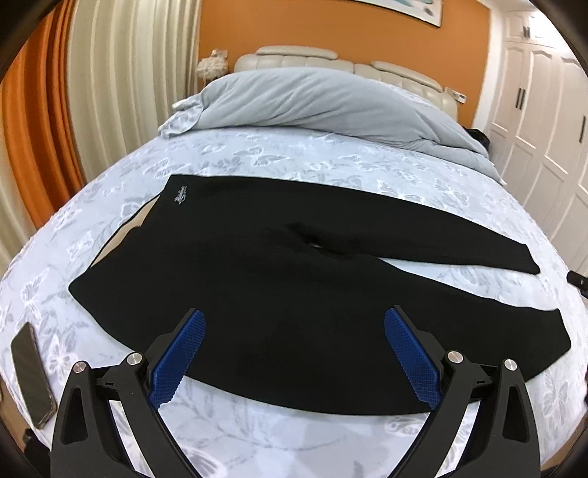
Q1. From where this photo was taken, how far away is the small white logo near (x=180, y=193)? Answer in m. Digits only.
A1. 0.377

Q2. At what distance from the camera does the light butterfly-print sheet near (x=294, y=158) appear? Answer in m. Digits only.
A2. 0.568

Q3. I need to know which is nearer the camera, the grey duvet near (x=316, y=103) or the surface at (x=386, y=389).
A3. surface at (x=386, y=389)

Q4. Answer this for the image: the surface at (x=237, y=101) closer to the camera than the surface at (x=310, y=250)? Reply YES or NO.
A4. NO

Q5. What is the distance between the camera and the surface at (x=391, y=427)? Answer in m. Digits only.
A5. 0.152

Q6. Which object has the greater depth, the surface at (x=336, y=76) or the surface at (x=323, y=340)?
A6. surface at (x=336, y=76)

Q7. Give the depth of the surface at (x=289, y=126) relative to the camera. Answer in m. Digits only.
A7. 0.842

